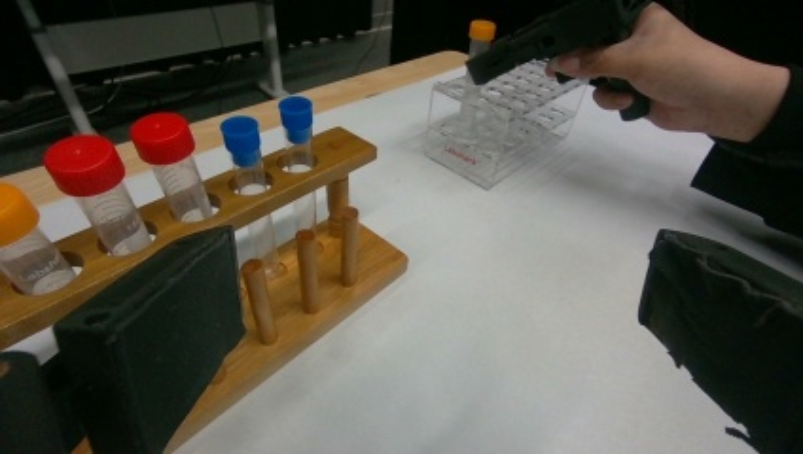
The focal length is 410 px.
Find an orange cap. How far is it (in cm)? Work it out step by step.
Position in the image: (17, 210)
Edges: (19, 190), (19, 239)
Apparent size = 239 - 190 = 49 px
Actual size: about 1.6 cm
Depth = focal length * actual size / apparent size = 410 * 1.6 / 49 = 13.4 cm
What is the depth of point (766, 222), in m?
0.34
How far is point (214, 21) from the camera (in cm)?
146.7
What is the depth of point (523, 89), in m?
0.38
